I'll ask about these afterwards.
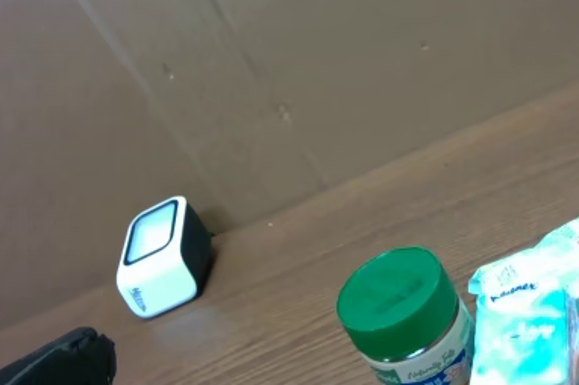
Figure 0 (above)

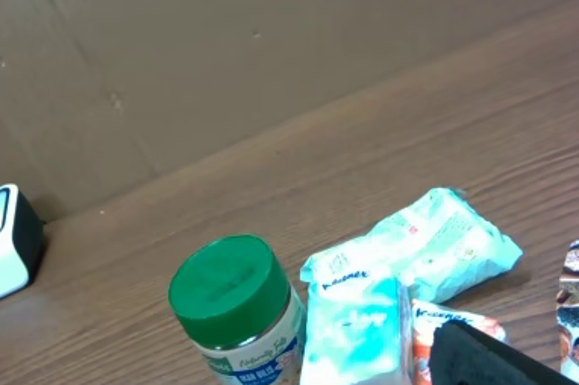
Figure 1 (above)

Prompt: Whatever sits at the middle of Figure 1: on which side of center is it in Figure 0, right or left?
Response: right

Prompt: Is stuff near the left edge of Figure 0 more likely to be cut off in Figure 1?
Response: yes

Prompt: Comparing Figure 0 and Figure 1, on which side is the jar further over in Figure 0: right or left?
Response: right

